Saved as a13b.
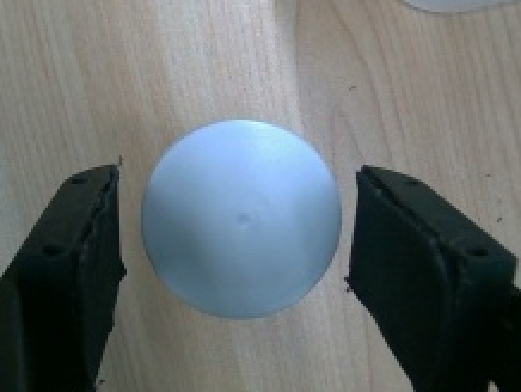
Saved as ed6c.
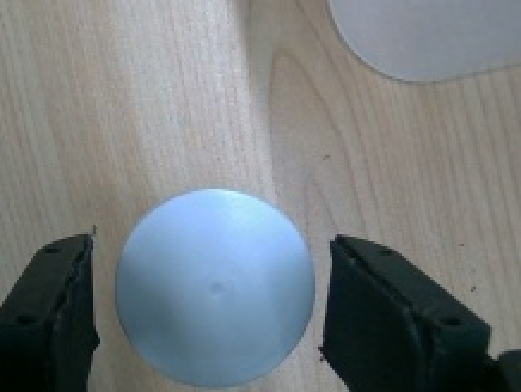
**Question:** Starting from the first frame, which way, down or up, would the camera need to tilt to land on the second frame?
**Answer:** up

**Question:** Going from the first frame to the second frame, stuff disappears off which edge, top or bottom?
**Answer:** bottom

